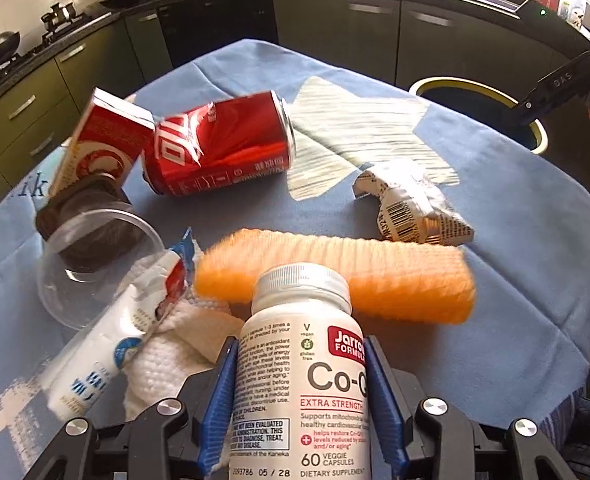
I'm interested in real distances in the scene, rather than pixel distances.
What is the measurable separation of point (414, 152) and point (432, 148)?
21mm

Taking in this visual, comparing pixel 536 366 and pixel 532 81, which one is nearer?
pixel 536 366

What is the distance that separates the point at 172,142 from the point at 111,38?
4.943ft

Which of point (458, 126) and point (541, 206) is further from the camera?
point (458, 126)

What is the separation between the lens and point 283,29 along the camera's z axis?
0.88m

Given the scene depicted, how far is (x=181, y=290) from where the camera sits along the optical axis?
173 millimetres

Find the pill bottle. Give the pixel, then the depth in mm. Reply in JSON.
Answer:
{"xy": [299, 384], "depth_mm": 84}

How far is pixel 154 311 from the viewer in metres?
0.15

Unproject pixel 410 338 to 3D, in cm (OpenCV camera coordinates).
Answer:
(6.6, 5.5, 16.8)

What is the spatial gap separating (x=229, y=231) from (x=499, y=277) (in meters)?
0.19

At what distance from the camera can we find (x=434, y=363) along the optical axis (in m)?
0.16

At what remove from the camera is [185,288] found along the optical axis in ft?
0.58

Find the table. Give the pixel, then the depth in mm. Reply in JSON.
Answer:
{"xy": [532, 249], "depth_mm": 196}

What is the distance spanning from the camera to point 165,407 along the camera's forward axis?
70mm

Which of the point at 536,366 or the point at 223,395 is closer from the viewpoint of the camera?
the point at 223,395

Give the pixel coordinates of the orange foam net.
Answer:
[403, 280]

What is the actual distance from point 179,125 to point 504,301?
0.26m

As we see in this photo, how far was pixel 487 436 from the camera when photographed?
6.2 cm

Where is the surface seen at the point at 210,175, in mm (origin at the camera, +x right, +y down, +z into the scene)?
(-60, -47, 222)

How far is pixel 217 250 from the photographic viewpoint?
161 millimetres
